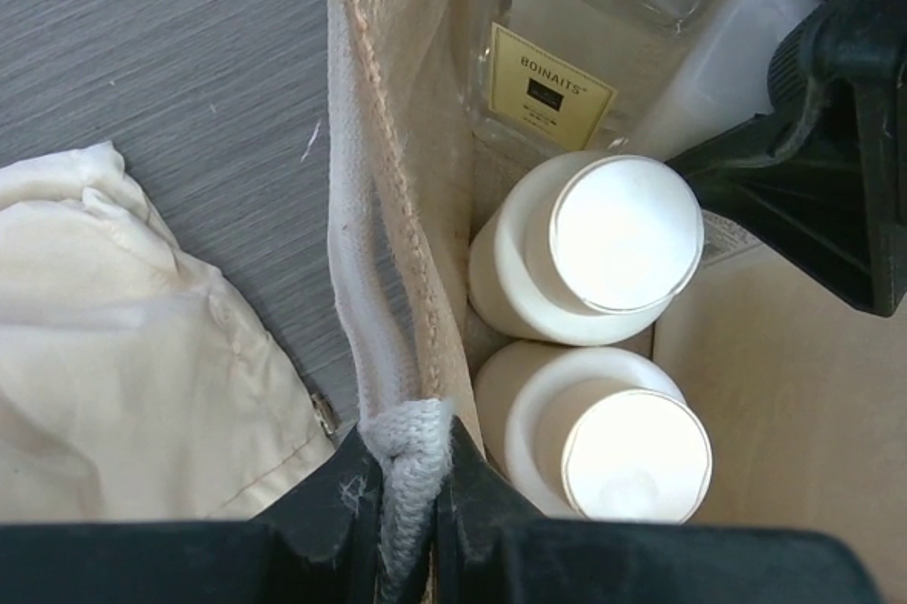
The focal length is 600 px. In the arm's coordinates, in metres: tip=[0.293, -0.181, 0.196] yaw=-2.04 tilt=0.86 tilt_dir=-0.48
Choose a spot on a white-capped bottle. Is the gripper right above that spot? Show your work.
White-capped bottle: pixel (588, 251)
Where the gripper would land: (406, 423)
Gap right in the picture ≈ 0.052 m
Gap up in the picture ≈ 0.048 m
Picture right, in the arm's axes = (cos(yaw), sin(yaw)) = (cos(-2.04), sin(-2.04)) = (-0.452, -0.892)
Picture up, in the arm's axes = (-sin(yaw), cos(yaw)) = (0.892, -0.452)
Move = gap right × picture right + gap up × picture up = 0.052 × (-0.452, -0.892) + 0.048 × (0.892, -0.452) = (0.019, -0.068) m
Goal = tip + move = (0.293, -0.181) + (0.019, -0.068) = (0.312, -0.249) m
Length of the move = √(0.019² + (-0.068)²) = 0.071 m
Lined up (within 0.02 m)? 0.071 ≥ 0.02, so no
